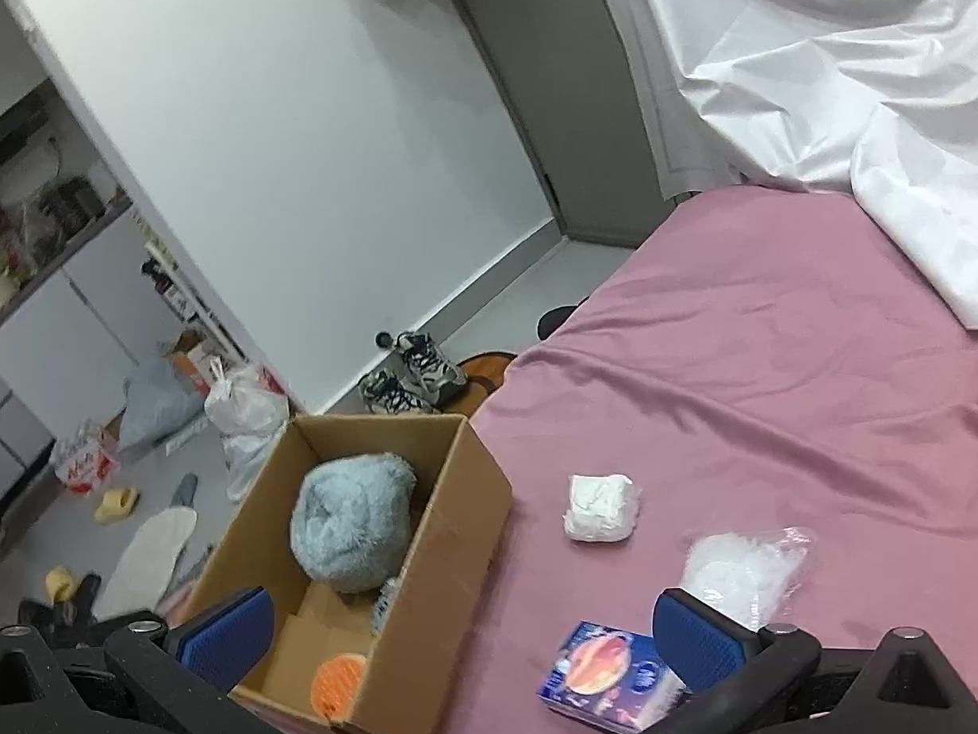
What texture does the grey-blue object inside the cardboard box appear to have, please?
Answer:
Soft and fluffy
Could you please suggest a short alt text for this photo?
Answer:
Gripper above a bed and an open cardboard box
Would a 2 centimetres slot accommodate the white folded wad at (602, 509) widthwise?
Answer:
no
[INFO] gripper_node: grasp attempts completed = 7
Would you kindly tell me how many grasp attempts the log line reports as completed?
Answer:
7 grasp attempts
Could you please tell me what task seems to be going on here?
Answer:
Possibly sorting items into a box
